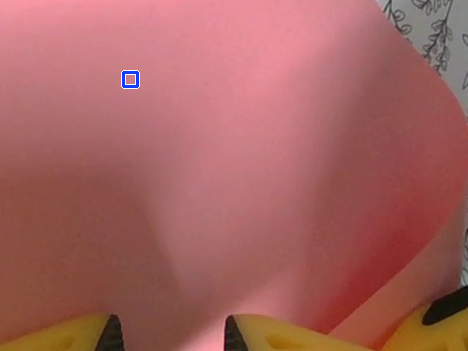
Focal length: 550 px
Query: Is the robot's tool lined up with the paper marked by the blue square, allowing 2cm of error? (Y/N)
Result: N.
